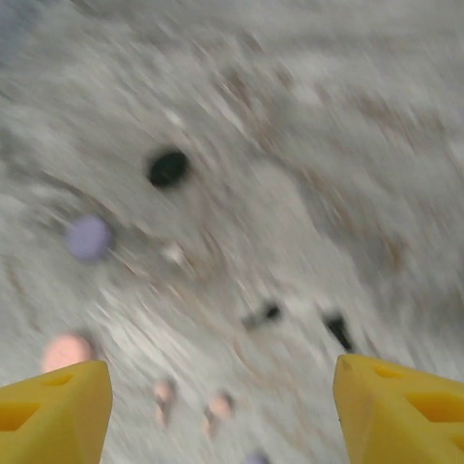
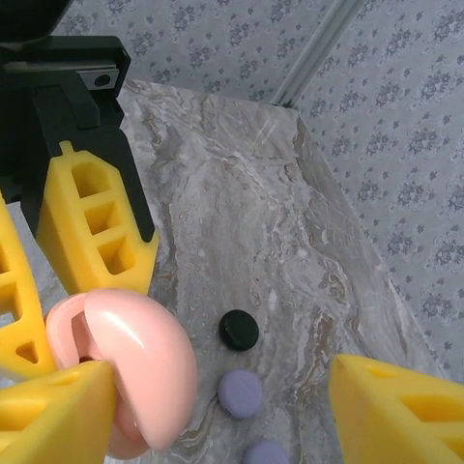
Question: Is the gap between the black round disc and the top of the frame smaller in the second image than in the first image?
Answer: no

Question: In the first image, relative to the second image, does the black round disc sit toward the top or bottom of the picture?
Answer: top

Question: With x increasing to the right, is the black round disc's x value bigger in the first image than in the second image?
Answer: no

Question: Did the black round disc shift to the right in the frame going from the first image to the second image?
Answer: yes

